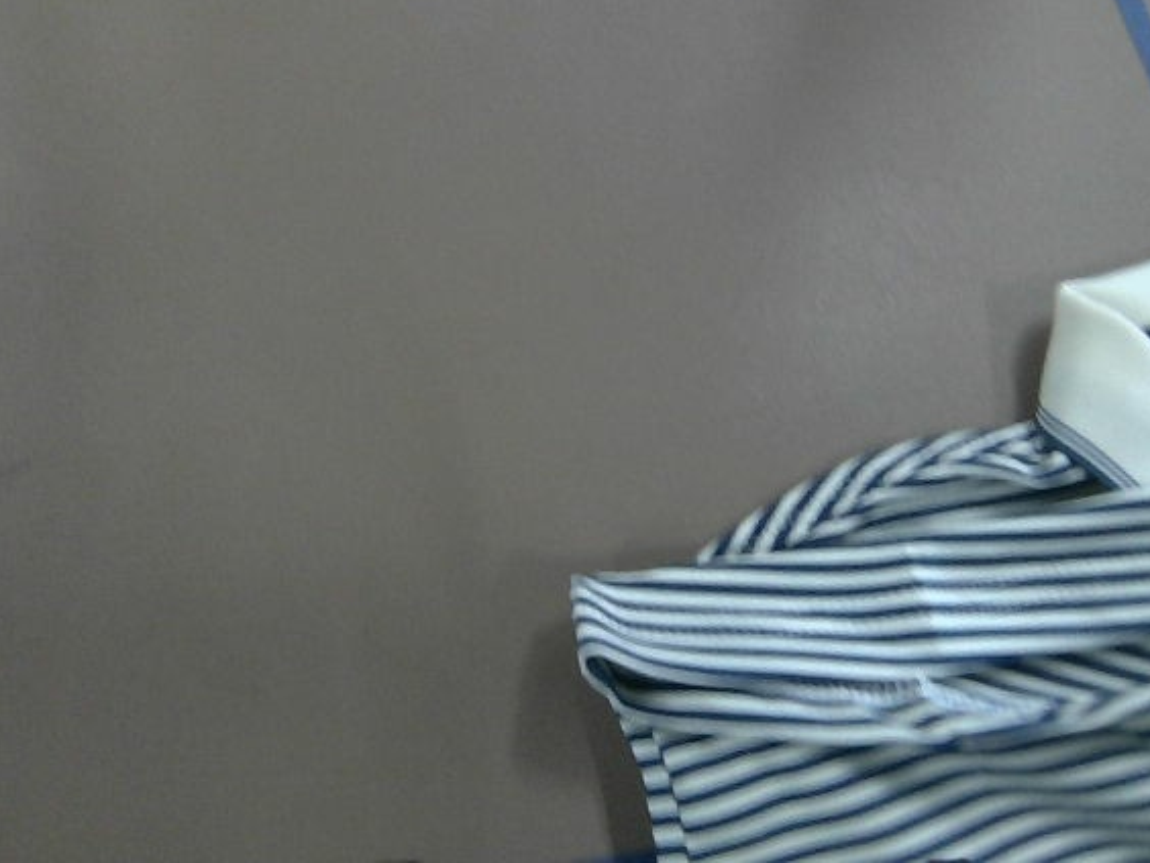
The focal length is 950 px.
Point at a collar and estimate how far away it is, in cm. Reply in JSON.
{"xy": [1122, 404], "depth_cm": 25.3}
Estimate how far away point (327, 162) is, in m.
0.281
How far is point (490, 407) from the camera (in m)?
0.256
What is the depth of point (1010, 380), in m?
0.267
